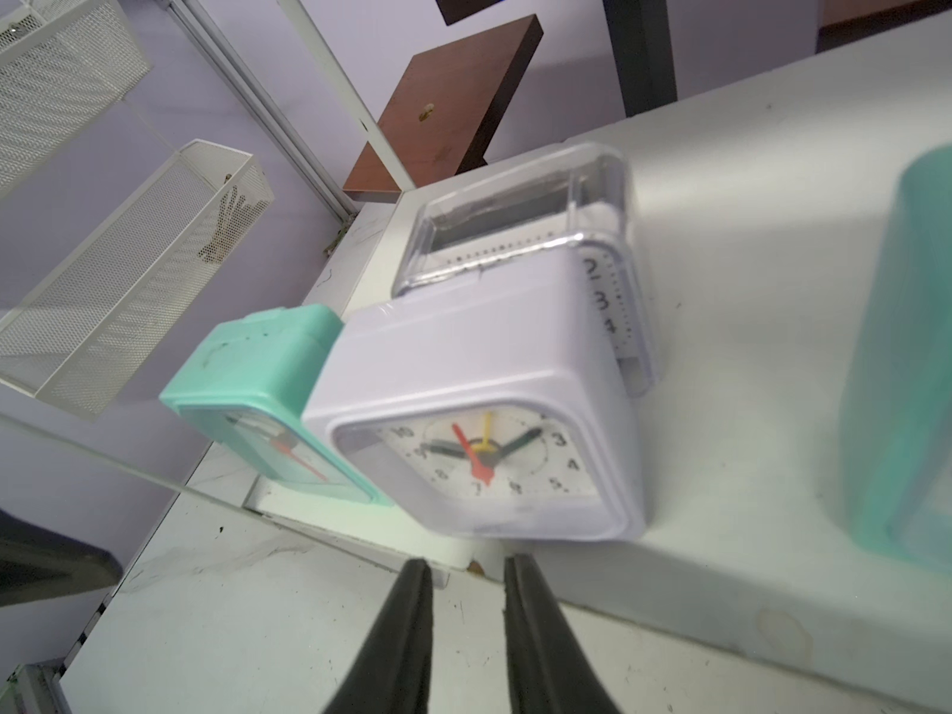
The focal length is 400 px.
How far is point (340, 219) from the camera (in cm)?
78.0
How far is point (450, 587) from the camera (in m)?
0.28
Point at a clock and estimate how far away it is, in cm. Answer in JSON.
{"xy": [468, 398], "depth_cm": 6.7}
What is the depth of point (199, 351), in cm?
13.1
